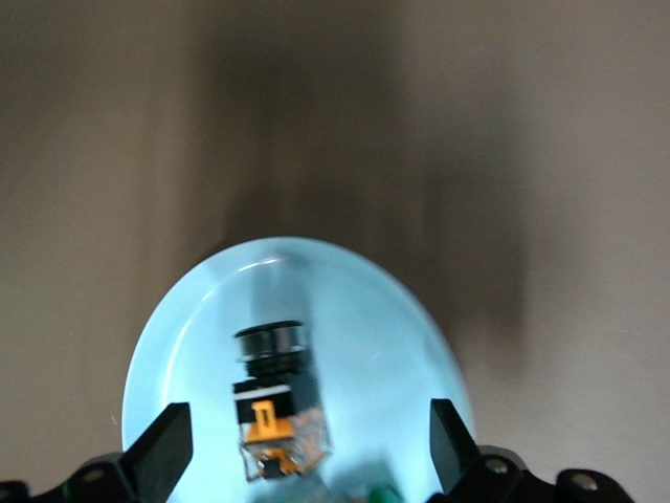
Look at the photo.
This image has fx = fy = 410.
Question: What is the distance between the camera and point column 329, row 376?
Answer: Estimated at 20.4 cm.

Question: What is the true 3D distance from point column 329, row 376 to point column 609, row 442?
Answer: About 12.3 cm, straight-line.

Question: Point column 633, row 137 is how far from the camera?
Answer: Looks like 17.3 cm.

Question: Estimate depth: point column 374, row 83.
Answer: About 21.6 cm.

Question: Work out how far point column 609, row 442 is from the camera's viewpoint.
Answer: Point column 609, row 442 sits about 16.5 cm away.

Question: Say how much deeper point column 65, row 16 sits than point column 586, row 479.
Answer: About 20.9 cm further away.

